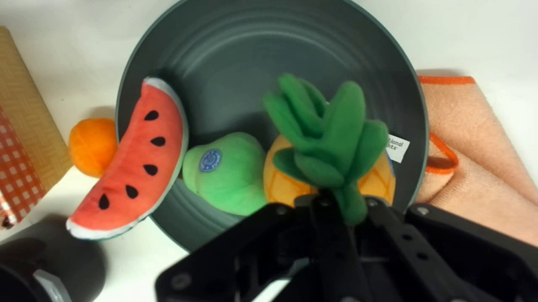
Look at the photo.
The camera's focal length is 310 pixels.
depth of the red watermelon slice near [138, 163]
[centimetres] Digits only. 23.6
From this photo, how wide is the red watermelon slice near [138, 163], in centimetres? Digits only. 4.9
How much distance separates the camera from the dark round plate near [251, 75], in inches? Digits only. 10.0
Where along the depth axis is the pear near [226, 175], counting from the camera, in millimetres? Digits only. 225
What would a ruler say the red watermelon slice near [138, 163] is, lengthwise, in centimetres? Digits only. 12.1
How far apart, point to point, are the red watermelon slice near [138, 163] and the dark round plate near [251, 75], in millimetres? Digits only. 113
